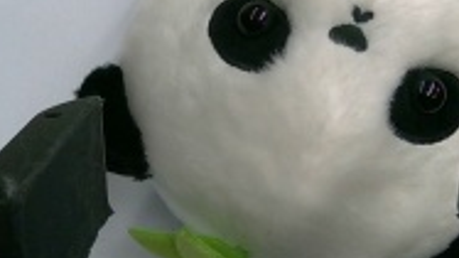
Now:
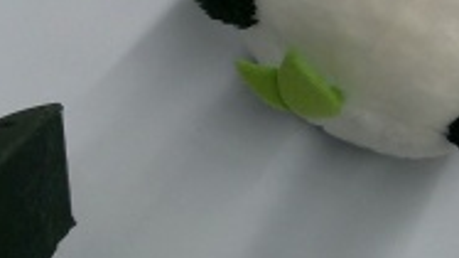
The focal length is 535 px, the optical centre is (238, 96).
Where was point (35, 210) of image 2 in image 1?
on the gripper
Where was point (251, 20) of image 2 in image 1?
[146, 174]
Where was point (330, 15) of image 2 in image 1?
[223, 189]
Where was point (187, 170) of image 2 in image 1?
out of view
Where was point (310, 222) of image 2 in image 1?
out of view
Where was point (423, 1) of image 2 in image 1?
[319, 178]
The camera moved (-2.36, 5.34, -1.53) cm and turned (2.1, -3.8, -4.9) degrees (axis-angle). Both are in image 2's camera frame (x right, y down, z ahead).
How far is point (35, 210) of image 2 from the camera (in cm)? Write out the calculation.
Match in image 1: it moves with the camera, so can't triangulate
Depth by eye: about 8.7 cm
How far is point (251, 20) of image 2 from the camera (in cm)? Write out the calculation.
Match in image 1: (146, 174)
Lens distortion: small
Corrected for the turn = (146, 174) rotated by (-2.1, 3.8, 4.9) degrees = (175, 187)
Disparity in y = 187 - 20 = 167 px
Pixels from centre = 187 - 96 = 91 px
Depth = (focal length * move down - pixels from centre * move ahead) / disparity = (535 * 5.34 - 91 * (-1.53)) / 167 = (2856.9 - (-139.23)) / 167 = 2996.13 / 167 = 17.9 cm
